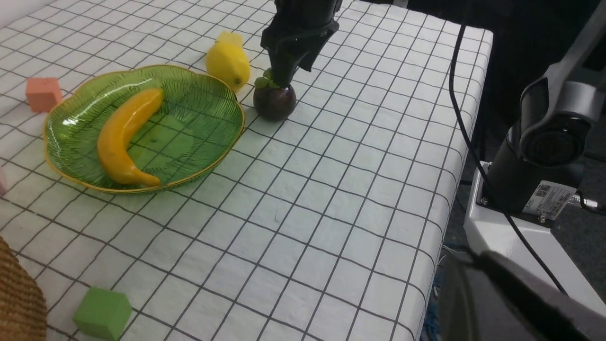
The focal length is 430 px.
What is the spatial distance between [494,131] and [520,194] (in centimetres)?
136.8

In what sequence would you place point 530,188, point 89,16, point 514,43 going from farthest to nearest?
point 514,43 > point 89,16 > point 530,188

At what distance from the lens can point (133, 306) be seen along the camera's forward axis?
427mm

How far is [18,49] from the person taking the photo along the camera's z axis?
72.0cm

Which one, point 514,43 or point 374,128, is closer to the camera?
point 374,128

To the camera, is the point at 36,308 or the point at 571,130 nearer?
the point at 36,308

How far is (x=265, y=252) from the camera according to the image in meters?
0.482

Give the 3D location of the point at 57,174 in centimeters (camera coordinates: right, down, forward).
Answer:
(-31.0, -0.1, 53.7)

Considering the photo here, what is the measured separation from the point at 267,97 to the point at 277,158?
9.0 centimetres

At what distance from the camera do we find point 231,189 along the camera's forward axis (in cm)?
54.3

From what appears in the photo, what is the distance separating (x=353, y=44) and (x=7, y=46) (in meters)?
0.601

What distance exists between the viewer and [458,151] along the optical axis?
618mm

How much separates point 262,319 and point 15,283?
21.5 cm

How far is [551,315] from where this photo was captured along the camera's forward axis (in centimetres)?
8.7

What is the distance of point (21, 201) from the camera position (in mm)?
506

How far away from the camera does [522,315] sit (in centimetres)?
8.7

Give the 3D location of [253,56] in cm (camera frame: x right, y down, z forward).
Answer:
(-9.4, -21.4, 76.6)

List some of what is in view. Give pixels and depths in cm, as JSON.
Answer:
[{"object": "plate", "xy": [190, 114], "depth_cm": 63.8}]
